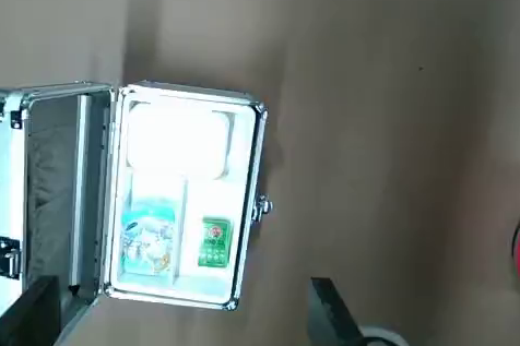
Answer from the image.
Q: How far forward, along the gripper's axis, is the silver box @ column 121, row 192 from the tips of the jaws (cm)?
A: 32.4
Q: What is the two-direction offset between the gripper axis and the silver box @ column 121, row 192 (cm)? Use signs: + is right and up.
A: [-9.7, -4.3]
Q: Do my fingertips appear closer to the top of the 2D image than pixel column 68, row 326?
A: yes
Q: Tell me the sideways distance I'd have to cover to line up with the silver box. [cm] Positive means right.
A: -9.7
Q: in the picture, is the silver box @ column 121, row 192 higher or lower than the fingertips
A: higher
